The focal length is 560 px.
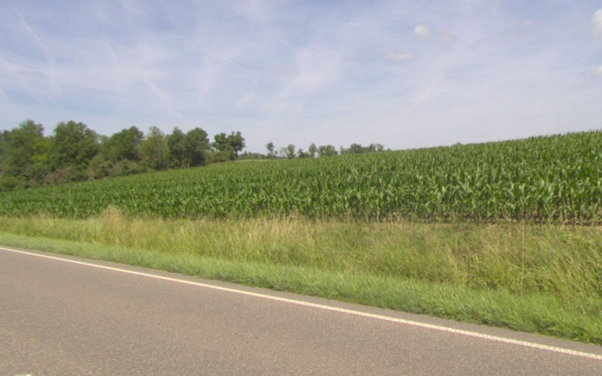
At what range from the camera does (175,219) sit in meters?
20.9

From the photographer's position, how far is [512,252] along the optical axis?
9.00 m

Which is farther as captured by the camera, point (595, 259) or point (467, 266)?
point (467, 266)

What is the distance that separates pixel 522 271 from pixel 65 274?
28.6 ft

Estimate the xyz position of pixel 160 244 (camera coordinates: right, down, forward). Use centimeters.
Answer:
(-386, 154, 1631)

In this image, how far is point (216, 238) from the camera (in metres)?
14.7

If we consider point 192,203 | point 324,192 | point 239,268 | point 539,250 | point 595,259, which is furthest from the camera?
point 192,203

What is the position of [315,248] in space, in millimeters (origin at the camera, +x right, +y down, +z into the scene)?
(309, 1135, 11009)

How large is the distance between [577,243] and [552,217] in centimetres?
189

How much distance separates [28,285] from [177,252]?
14.9 ft

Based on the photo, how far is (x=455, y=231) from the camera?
36.0 feet

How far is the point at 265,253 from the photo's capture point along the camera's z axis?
12.3 m

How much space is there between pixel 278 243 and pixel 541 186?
588 cm

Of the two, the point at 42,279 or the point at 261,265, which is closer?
the point at 261,265

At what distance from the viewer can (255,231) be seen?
14.5 metres

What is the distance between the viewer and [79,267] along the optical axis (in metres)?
13.2

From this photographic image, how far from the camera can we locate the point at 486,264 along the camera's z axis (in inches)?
324

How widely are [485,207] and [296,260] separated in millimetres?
4084

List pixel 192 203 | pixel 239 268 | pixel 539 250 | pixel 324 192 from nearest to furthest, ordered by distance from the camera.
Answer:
pixel 539 250, pixel 239 268, pixel 324 192, pixel 192 203

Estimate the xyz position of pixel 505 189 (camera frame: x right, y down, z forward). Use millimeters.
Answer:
(4705, 24, 12426)

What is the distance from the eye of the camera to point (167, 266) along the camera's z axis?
461 inches

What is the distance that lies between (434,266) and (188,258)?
571cm

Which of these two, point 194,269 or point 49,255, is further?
point 49,255
